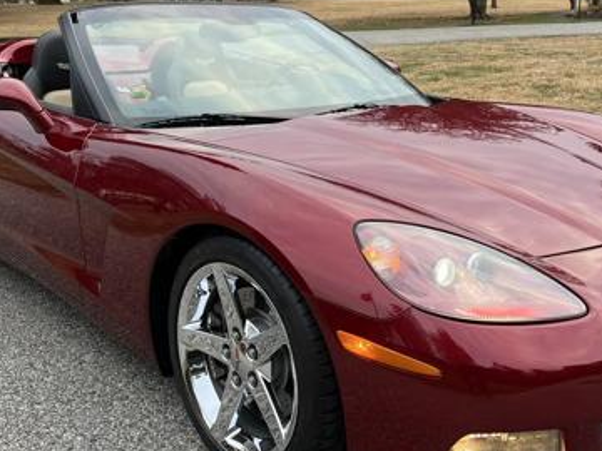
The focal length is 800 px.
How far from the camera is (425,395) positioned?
1766 mm

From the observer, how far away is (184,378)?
2452 millimetres

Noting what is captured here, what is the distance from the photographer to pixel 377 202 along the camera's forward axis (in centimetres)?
203

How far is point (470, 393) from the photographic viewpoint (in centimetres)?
172

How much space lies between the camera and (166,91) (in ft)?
9.74

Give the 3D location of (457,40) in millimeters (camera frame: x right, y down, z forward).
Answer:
(3653, -4318, 18356)

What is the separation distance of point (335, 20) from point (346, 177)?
31.4m

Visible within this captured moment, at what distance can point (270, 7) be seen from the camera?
3.76m

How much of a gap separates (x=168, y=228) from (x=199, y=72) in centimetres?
96

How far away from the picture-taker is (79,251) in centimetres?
279

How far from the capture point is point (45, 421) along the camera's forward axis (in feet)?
8.78

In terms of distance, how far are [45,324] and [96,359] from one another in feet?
1.45

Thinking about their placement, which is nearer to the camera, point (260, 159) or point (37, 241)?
point (260, 159)

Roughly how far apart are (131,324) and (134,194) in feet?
1.44

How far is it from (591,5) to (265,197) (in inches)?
1345

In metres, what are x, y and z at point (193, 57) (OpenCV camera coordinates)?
(-0.42, -0.66, 3.13)

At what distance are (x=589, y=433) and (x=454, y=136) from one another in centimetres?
121

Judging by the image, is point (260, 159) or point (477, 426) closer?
point (477, 426)

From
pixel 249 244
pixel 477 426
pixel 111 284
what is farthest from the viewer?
pixel 111 284

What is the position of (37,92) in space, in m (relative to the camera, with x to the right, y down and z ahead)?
(-1.10, -0.56, 3.41)

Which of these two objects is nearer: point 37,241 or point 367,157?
point 367,157

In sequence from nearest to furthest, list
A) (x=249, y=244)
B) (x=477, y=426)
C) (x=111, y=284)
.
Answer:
(x=477, y=426)
(x=249, y=244)
(x=111, y=284)

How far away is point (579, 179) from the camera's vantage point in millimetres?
2367
